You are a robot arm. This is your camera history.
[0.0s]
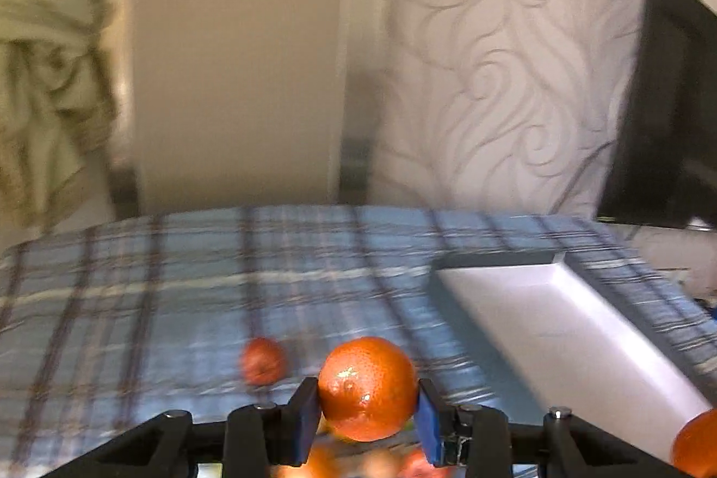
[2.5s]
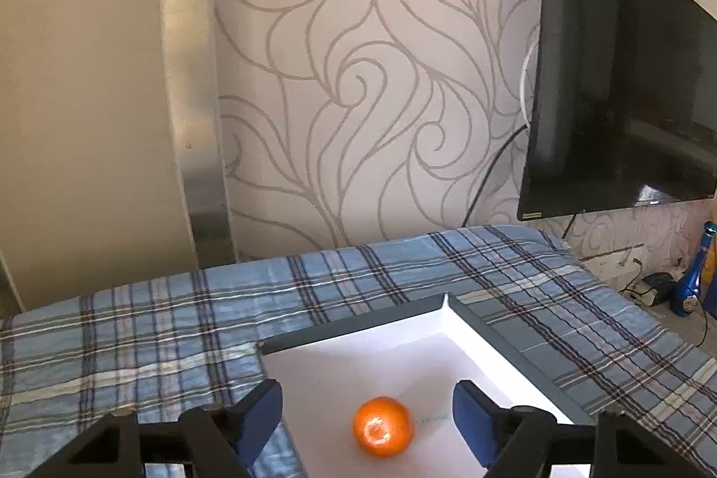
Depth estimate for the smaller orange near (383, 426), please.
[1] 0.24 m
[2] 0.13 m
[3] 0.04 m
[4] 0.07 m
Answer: [1]
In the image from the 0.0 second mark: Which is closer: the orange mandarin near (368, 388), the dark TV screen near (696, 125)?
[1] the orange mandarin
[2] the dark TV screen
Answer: [1]
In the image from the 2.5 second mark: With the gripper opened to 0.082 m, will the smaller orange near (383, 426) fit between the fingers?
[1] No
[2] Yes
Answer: [2]
